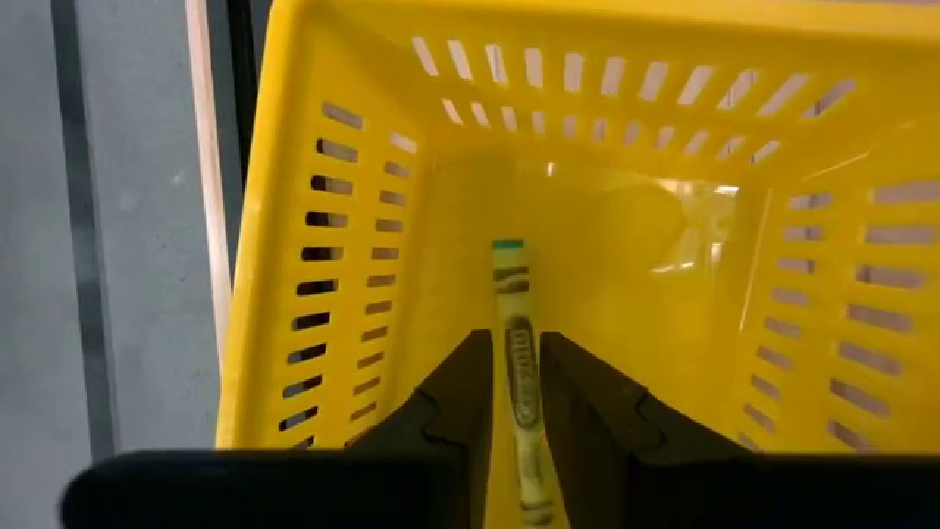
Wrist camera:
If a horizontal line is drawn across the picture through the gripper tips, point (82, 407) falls below it.
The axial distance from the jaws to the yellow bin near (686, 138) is 1.0 cm.
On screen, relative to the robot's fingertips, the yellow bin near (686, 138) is higher.
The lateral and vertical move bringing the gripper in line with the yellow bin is 3.6 cm right and 4.7 cm up.
